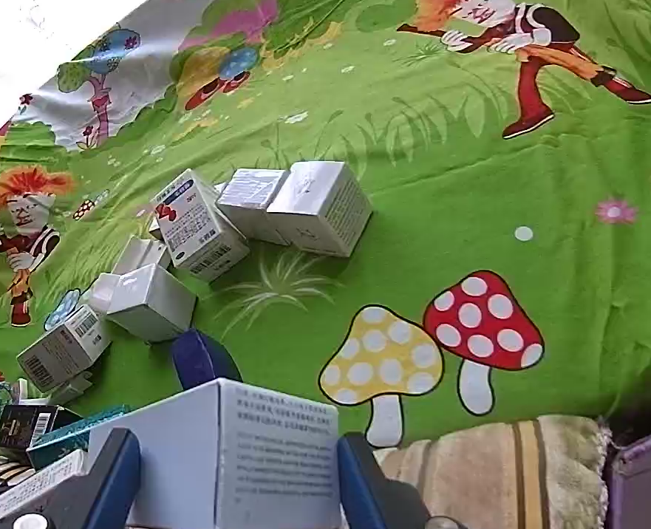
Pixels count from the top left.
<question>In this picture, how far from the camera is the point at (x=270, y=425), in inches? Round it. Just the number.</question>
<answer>4</answer>
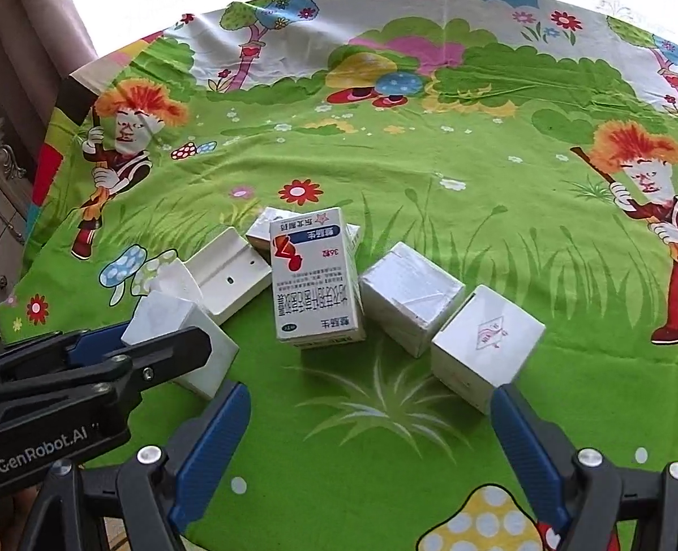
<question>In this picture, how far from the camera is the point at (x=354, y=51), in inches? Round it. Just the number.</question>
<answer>15</answer>
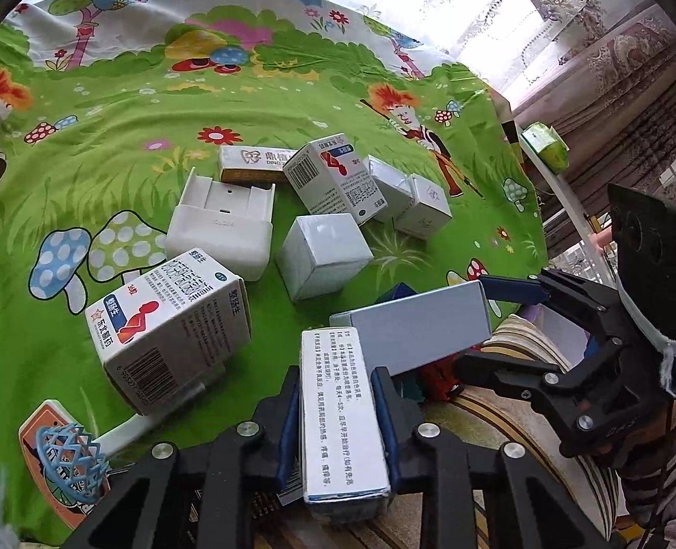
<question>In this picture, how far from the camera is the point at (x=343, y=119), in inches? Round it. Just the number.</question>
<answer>13</answer>
